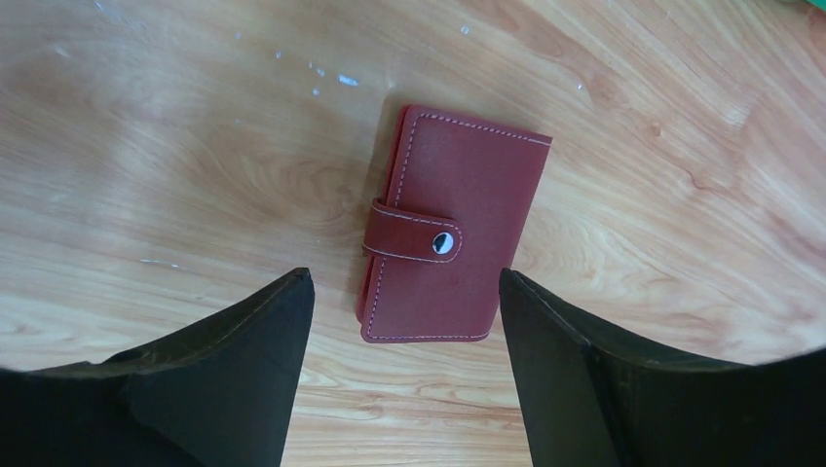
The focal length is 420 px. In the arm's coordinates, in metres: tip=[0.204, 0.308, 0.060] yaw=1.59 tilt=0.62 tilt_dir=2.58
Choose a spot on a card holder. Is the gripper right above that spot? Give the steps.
Card holder: at (448, 211)
Going straight down, the gripper lands at: (369, 251)
Error right in the image: about 0.035 m
Error up in the image: about 0.013 m
Image right, in the arm's axes = (cos(yaw), sin(yaw)) = (cos(1.59), sin(1.59)) = (-0.019, 1.000)
Image up, in the arm's axes = (-sin(yaw), cos(yaw)) = (-1.000, -0.019)
Move = error right * image right + error up * image up = 0.035 * (-0.019, 1.000) + 0.013 * (-1.000, -0.019) = (-0.014, 0.035) m
Target = tip + move = (0.204, 0.308) + (-0.014, 0.035) = (0.190, 0.343) m
Distance to move = sqrt((-0.014)^2 + 0.035^2) = 0.038 m
Lined up (within 0.02 m)? 0.038 >= 0.02, so no
